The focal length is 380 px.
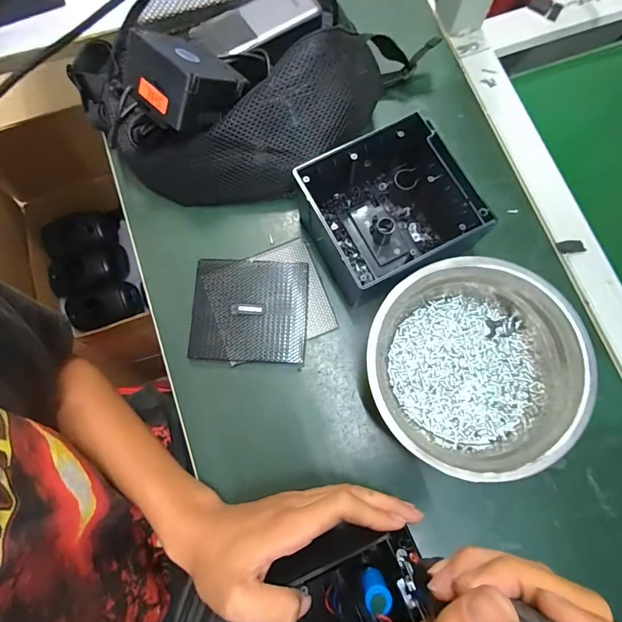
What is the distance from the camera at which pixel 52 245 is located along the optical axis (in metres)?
0.88

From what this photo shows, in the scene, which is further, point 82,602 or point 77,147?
point 77,147

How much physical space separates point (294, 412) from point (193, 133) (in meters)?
0.27

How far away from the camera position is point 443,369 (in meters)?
0.33

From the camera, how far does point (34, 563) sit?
0.713 ft

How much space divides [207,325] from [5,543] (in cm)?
20.8

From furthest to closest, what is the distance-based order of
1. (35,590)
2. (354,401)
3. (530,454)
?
(354,401) > (530,454) > (35,590)

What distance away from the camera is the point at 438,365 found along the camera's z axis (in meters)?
0.33

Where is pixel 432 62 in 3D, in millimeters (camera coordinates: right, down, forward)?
(136, -276, 441)

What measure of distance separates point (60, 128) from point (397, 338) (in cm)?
76.3

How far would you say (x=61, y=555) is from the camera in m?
0.24

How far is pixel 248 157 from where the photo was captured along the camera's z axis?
359 mm

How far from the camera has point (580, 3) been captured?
1.780 ft

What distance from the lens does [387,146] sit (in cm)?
35.1

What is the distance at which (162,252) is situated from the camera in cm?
39.1

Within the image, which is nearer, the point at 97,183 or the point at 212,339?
the point at 212,339

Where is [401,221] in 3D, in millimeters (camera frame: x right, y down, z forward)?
(90, -87, 383)

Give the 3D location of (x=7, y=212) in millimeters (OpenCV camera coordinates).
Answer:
(-627, -201, 790)

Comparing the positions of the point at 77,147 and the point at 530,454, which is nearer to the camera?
the point at 530,454

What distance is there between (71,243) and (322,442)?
2.711 ft

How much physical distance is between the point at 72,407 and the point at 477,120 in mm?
496

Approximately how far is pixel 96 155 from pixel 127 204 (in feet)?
1.81

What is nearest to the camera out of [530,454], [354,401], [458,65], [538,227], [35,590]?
[35,590]
